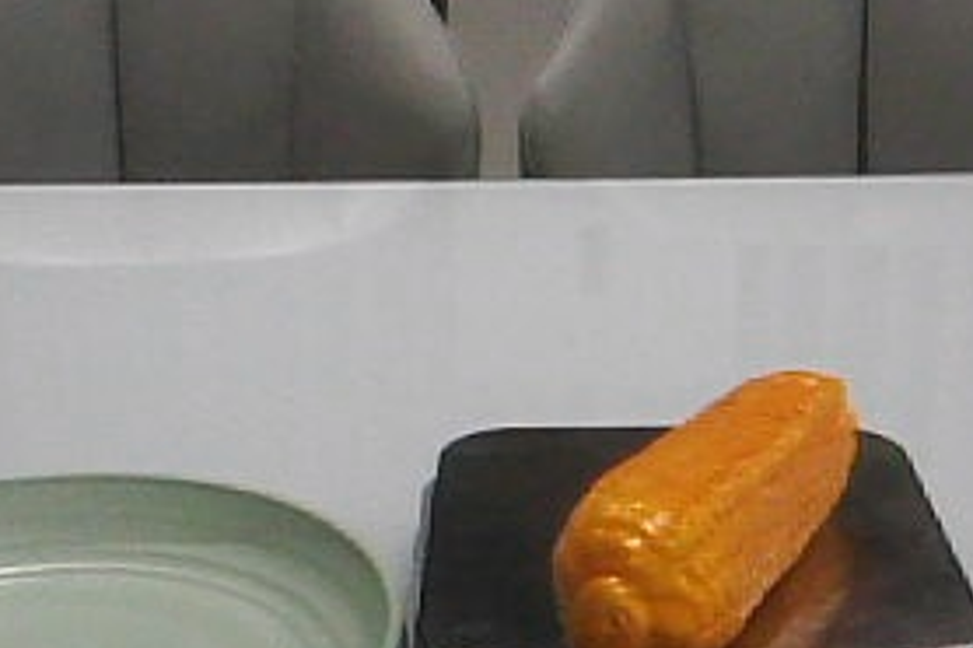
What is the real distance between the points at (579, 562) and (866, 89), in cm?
92.8
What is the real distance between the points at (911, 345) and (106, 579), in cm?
36.6
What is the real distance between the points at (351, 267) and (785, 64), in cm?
49.4
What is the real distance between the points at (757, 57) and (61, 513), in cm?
81.2
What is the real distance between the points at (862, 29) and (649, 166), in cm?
19.6
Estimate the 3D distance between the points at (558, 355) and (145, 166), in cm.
60.9
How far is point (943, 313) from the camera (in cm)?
75.3
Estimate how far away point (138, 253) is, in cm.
85.2
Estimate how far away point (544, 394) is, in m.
0.672
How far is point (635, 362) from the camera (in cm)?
70.5
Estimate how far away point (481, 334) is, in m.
0.736
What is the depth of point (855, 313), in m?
0.752
